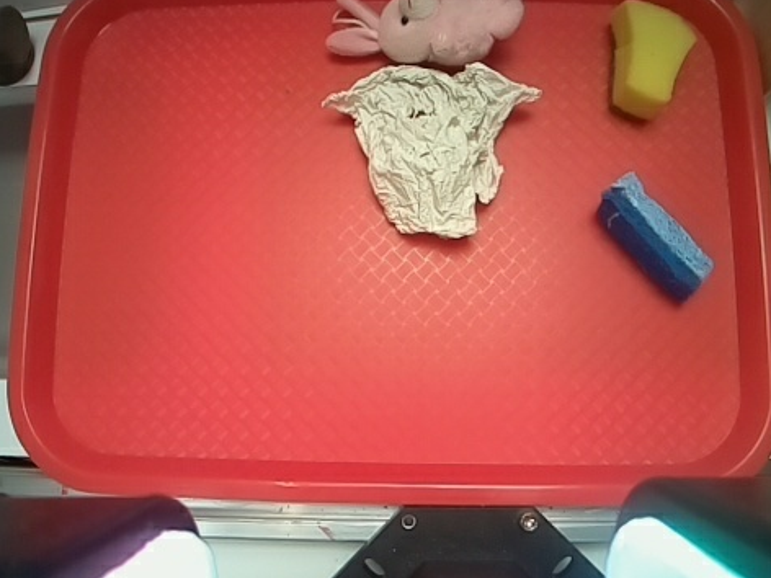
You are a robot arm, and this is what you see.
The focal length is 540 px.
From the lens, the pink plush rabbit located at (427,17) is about 292 mm away.
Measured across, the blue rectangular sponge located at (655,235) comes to 30 mm.
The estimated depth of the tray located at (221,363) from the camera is 295 mm.
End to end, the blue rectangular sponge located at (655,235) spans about 71 mm.
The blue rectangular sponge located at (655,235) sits 275 mm from the camera.
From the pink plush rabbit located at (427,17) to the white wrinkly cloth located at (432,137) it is 69 mm.
